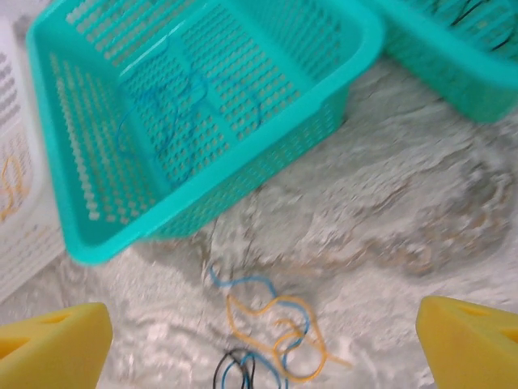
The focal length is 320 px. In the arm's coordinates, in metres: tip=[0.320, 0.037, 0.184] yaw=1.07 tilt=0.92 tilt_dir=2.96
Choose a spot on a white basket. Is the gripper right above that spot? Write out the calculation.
White basket: pixel (31, 241)
Going straight down, the gripper lands at: (348, 325)
Gap right in the image ≈ -0.281 m
Gap up in the image ≈ 0.080 m
Image right, in the arm's axes = (cos(yaw), sin(yaw)) = (cos(1.07), sin(1.07)) = (0.480, 0.877)
Image up, in the arm's axes = (-sin(yaw), cos(yaw)) = (-0.877, 0.480)
Move = gap right · image right + gap up · image up = -0.281 · (0.480, 0.877) + 0.080 · (-0.877, 0.480) = (-0.205, -0.208) m
Target = tip + move = (0.320, 0.037) + (-0.205, -0.208) = (0.115, -0.171) m
Distance to move = √((-0.205)² + (-0.208)²) = 0.292 m
Lined up (within 0.02 m)? 0.292 ≥ 0.02, so no
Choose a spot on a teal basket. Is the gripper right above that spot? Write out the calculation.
Teal basket: pixel (175, 103)
Going straight down, the gripper lands at: (348, 325)
Gap right in the image ≈ -0.172 m
Gap up in the image ≈ 0.252 m
Image right, in the arm's axes = (cos(yaw), sin(yaw)) = (cos(1.07), sin(1.07)) = (0.480, 0.877)
Image up, in the arm's axes = (-sin(yaw), cos(yaw)) = (-0.877, 0.480)
Move = gap right · image right + gap up · image up = -0.172 · (0.480, 0.877) + 0.252 · (-0.877, 0.480) = (-0.304, -0.030) m
Target = tip + move = (0.320, 0.037) + (-0.304, -0.030) = (0.016, 0.007) m
Distance to move = √((-0.304)² + (-0.030)²) = 0.305 m
Lined up (within 0.02 m)? 0.305 ≥ 0.02, so no
